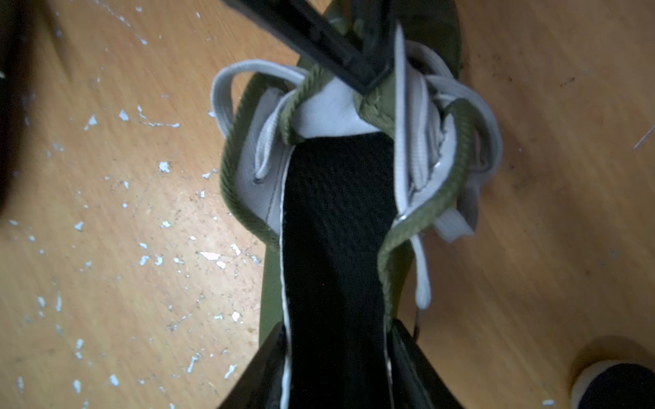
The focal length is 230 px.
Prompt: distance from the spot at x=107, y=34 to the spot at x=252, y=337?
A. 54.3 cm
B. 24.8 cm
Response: B

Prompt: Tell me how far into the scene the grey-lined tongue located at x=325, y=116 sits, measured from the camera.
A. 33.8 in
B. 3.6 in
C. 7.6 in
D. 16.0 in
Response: B

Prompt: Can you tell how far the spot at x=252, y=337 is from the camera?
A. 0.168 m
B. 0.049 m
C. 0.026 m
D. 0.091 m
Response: A

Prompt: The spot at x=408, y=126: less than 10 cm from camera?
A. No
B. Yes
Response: B

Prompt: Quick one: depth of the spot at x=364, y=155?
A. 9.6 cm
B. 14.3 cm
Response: A

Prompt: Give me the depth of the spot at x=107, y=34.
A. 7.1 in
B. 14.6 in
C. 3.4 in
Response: A

